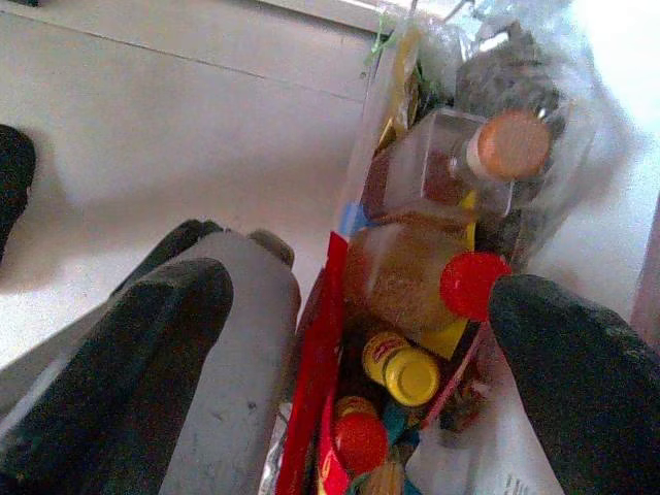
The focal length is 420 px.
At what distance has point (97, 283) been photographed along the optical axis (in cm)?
53.3

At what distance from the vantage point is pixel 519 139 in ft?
0.64

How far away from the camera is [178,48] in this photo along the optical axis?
1.852ft

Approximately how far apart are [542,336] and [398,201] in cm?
20.7

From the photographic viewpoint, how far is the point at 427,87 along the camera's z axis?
353 mm

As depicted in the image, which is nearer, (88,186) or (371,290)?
(371,290)

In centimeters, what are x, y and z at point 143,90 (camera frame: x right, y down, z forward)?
(-24.7, -20.1, 55.3)

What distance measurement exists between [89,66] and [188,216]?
0.749 ft

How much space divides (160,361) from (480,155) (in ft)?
0.58

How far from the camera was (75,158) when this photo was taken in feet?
1.75

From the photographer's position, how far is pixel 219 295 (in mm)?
96

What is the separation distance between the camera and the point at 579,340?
0.07m

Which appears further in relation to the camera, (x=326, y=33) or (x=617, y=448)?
(x=326, y=33)

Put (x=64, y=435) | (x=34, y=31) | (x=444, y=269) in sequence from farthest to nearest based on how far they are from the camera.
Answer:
(x=34, y=31), (x=444, y=269), (x=64, y=435)

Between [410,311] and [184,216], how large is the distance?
387mm

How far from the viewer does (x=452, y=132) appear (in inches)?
9.70

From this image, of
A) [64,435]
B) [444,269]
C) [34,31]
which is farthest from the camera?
[34,31]

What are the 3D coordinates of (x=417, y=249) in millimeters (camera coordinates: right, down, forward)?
(54, 4, 264)

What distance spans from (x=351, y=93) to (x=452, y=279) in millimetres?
466

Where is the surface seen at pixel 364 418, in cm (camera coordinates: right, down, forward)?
(2.1, 10.9, 25.9)

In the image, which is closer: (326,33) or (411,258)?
(411,258)

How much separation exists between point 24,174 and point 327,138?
38.7 centimetres

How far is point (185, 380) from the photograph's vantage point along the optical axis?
0.08 m
